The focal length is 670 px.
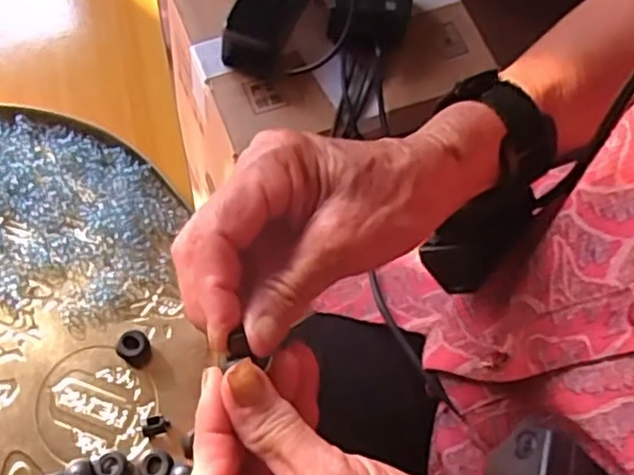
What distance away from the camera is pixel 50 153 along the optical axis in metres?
0.380

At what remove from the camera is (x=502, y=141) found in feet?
1.075

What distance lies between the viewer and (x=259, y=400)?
254 mm

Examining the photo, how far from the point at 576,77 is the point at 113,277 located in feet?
0.807

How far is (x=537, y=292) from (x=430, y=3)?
522mm

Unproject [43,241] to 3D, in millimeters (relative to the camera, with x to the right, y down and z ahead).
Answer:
(-154, 2, 359)

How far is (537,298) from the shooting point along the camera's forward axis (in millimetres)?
335

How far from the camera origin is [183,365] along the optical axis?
0.343 m

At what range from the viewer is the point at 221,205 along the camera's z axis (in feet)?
0.886

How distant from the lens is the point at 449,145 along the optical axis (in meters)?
0.306

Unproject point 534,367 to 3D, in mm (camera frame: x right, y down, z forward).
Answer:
(98, 63, 331)

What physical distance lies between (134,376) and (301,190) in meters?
0.141

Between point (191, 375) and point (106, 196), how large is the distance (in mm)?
113

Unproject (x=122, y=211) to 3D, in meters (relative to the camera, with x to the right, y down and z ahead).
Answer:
(-0.109, -0.014, 0.366)

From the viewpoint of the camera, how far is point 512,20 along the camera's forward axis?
1309 millimetres

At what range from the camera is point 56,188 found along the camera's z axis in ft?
1.216
